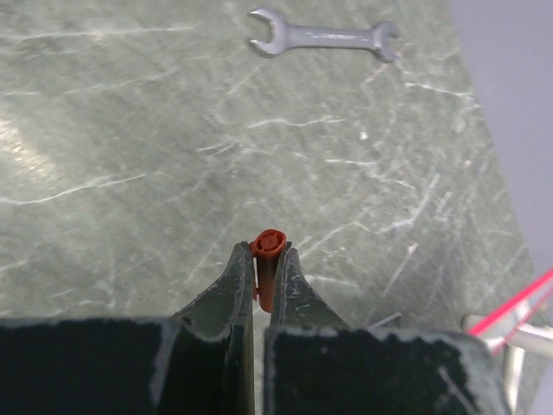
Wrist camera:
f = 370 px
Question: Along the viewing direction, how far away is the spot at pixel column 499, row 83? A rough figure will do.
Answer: 57 centimeters, roughly.

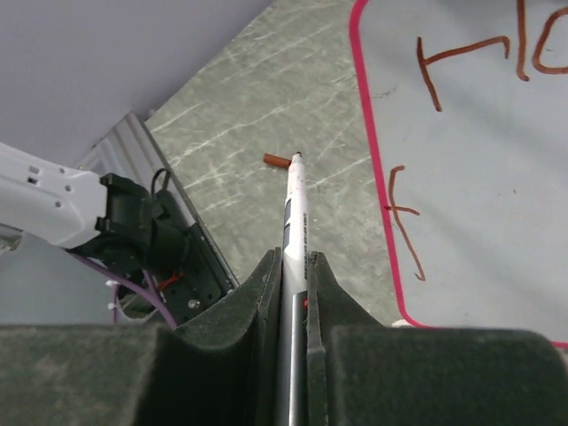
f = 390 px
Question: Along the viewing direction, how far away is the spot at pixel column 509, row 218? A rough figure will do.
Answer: 23 centimeters, roughly.

